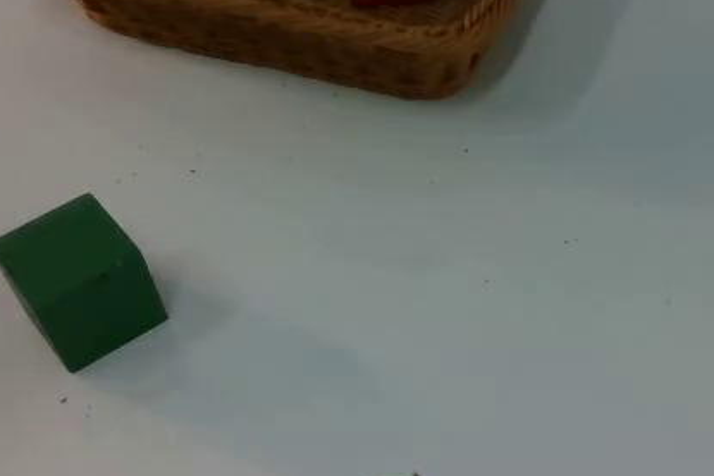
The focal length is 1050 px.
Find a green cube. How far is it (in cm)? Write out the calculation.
Location: (76, 272)
Edge pixels: (44, 215), (119, 344)
Apparent size = sqrt((119 - 44)**2 + (344 - 215)**2) = 149 px
Actual size ~ 6.6 cm
Depth = focal length * actual size / apparent size = 1050 * 6.6 / 149 = 46.5 cm
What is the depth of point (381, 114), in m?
0.582
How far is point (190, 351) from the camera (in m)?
0.478
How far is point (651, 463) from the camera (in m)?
0.435
